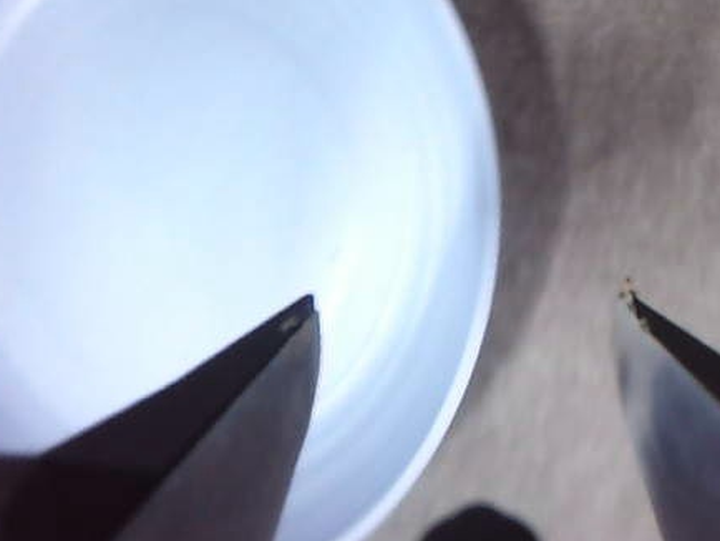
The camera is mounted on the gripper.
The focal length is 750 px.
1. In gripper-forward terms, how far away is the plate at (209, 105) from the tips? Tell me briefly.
Around 100 millimetres to go.
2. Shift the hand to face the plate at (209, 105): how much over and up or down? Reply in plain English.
Needs 74 millimetres left and 13 millimetres up to point at the plate at (209, 105).
